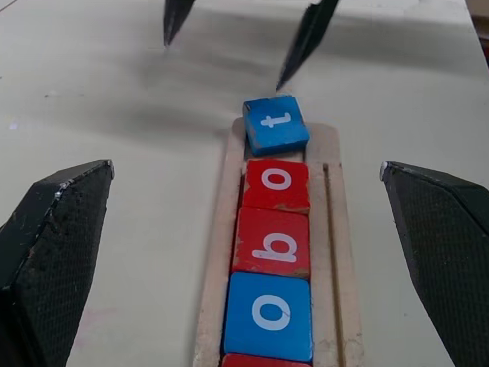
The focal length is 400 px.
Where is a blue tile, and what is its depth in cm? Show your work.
Location: (268, 320)
Edge pixels: (227, 311), (310, 321)
Apparent span = sqrt((310 - 227)^2 + (321 - 311)^2) = 84 px
True span: about 3.0 cm
Distance from the camera = focal length * true span / apparent span = 400 * 3.0 / 84 = 14.3 cm
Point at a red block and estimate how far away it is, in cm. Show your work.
Location: (273, 237)
Edge pixels: (236, 239), (308, 246)
Apparent span = sqrt((308 - 236)^2 + (246 - 239)^2) = 72 px
True span: about 3.0 cm
Distance from the camera = focal length * true span / apparent span = 400 * 3.0 / 72 = 16.7 cm
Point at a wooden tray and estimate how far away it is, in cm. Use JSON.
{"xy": [337, 362], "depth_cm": 13.6}
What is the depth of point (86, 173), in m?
0.087
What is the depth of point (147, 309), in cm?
15.5
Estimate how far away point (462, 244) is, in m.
0.072
